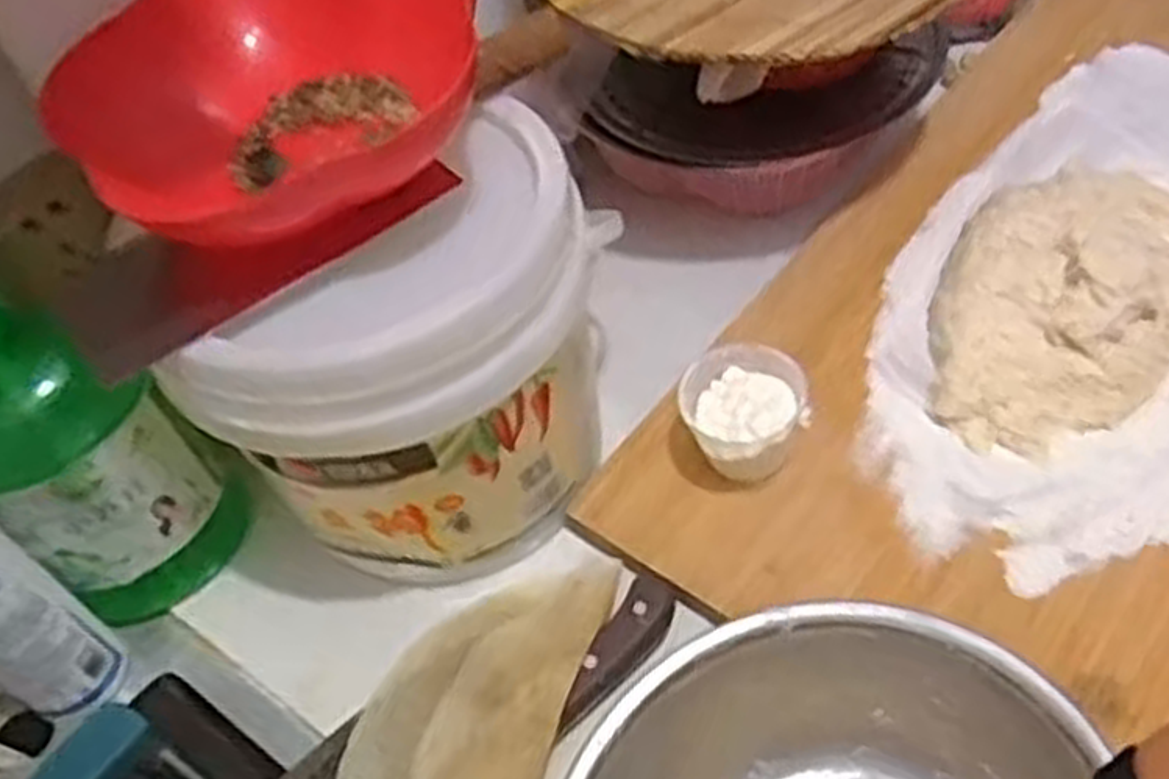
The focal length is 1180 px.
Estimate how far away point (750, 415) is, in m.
0.695
